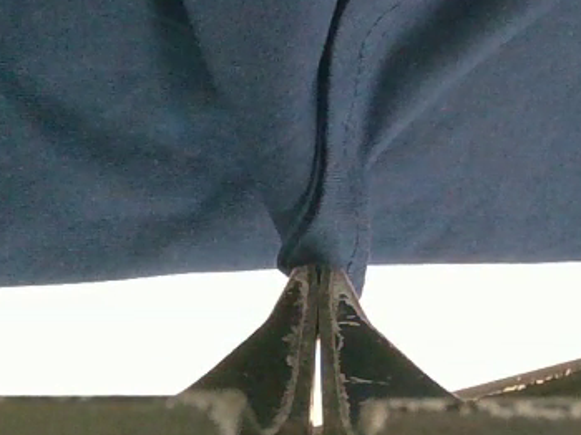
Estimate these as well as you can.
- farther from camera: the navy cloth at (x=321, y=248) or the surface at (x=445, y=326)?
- the surface at (x=445, y=326)
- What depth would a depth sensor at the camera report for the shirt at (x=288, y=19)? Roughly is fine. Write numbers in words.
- fourteen centimetres
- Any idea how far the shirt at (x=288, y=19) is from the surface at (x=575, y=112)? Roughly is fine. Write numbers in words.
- twelve centimetres
